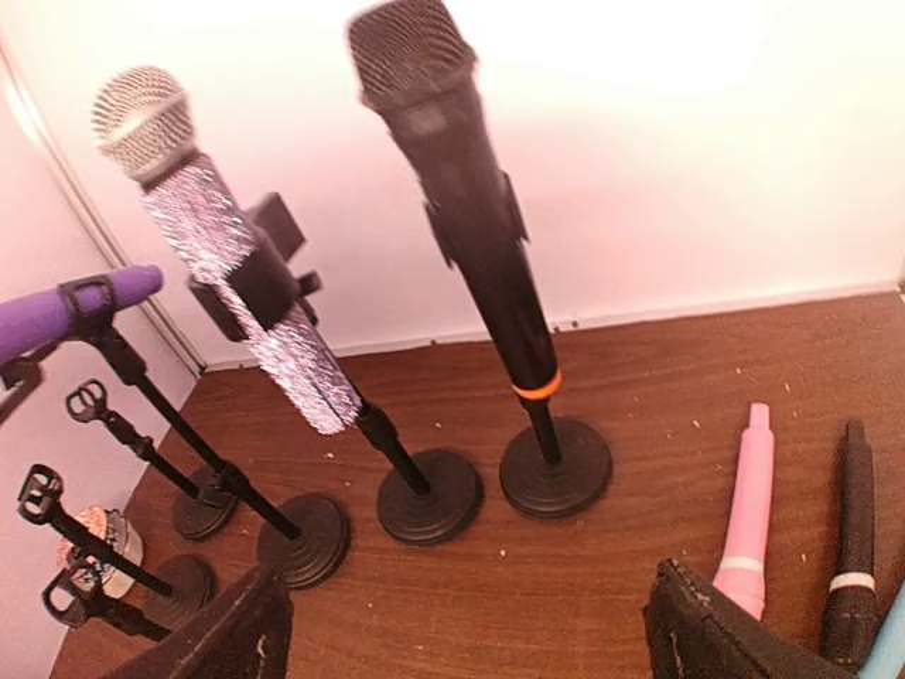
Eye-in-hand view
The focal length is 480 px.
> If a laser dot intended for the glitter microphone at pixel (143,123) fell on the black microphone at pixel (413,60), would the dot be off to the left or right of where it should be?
right
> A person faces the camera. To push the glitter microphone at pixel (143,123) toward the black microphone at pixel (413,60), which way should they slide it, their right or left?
left
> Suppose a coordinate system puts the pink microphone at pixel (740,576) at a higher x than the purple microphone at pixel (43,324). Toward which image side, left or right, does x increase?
right
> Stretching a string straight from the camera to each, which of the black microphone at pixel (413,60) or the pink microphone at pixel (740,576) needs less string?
the black microphone
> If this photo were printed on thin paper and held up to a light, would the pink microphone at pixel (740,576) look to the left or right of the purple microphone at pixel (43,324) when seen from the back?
left
